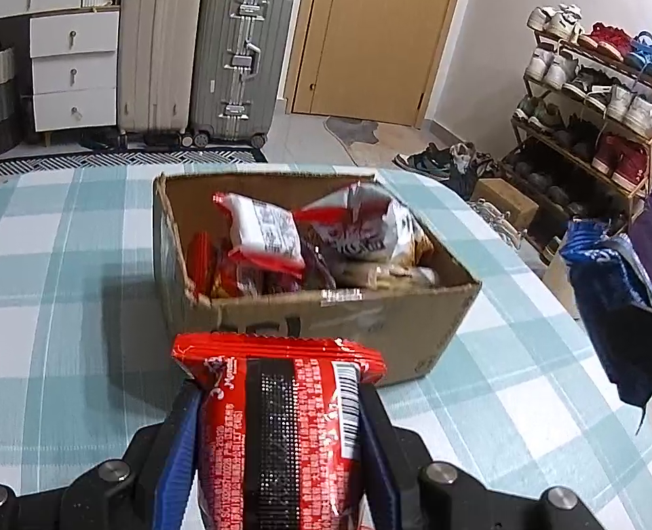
**Question:** Where in the image do you see the shoe rack, and how far from the camera (in millimetres)?
**Answer:** (595,117), 1840 millimetres

**Question:** Where in the image do you see a red snack packet, and how far from the camera (in millimetres)?
**Answer:** (279,450), 92 millimetres

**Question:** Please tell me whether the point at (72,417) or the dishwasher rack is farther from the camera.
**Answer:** I don't see any dishwasher rack in this image.

